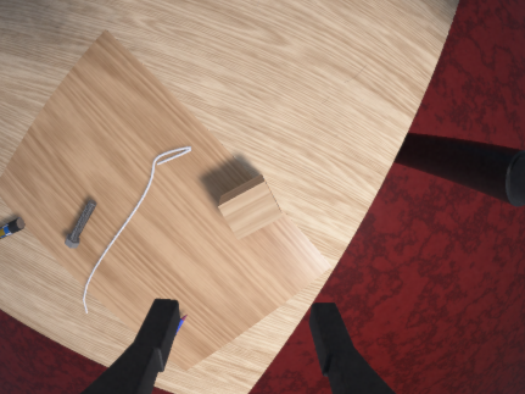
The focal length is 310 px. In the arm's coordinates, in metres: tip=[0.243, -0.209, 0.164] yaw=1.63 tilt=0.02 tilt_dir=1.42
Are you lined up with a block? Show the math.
Block: at (250, 207)
Spot straight below the gripper: (243, 182)
Gap right in the image ≈ 0.008 m
Gap up in the image ≈ -0.019 m
Image right, in the arm's axes = (cos(yaw), sin(yaw)) = (cos(1.63), sin(1.63)) = (-0.059, 0.998)
Image up, in the arm's axes = (-sin(yaw), cos(yaw)) = (-0.998, -0.059)
Move = gap right · image right + gap up · image up = 0.008 · (-0.059, 0.998) + (-0.019) · (-0.998, -0.059) = (0.018, 0.009) m
Goal = tip + move = (0.243, -0.209) + (0.018, 0.009) = (0.261, -0.200) m
Length of the move = √(0.018² + 0.009²) = 0.02012 m
Lined up (within 0.02 m)? 0.02012 ≥ 0.02, so no
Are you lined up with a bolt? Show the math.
Bolt: at (79, 226)
Spot straight below the gripper: (243, 182)
Gap right in the image ≈ -0.210 m
Gap up in the image ≈ -0.052 m
Image right, in the arm's axes = (cos(yaw), sin(yaw)) = (cos(1.63), sin(1.63)) = (-0.059, 0.998)
Image up, in the arm's axes = (-sin(yaw), cos(yaw)) = (-0.998, -0.059)
Move = gap right · image right + gap up · image up = -0.210 · (-0.059, 0.998) + (-0.052) · (-0.998, -0.059) = (0.064, -0.207) m
Goal = tip + move = (0.243, -0.209) + (0.064, -0.207) = (0.307, -0.416) m
Length of the move = √(0.064² + (-0.207)²) = 0.217 m
Lined up (within 0.02 m)? 0.217 ≥ 0.02, so no
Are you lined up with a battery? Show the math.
Battery: at (9, 228)
Spot straight below the gripper: (243, 182)
Gap right in the image ≈ -0.339 m
Gap up in the image ≈ -0.055 m
Image right, in the arm's axes = (cos(yaw), sin(yaw)) = (cos(1.63), sin(1.63)) = (-0.059, 0.998)
Image up, in the arm's axes = (-sin(yaw), cos(yaw)) = (-0.998, -0.059)
Move = gap right · image right + gap up · image up = -0.339 · (-0.059, 0.998) + (-0.055) · (-0.998, -0.059) = (0.075, -0.335) m
Goal = tip + move = (0.243, -0.209) + (0.075, -0.335) = (0.318, -0.544) m
Length of the move = √(0.075² + (-0.335)²) = 0.343 m
Lined up (within 0.02 m)? 0.343 ≥ 0.02, so no
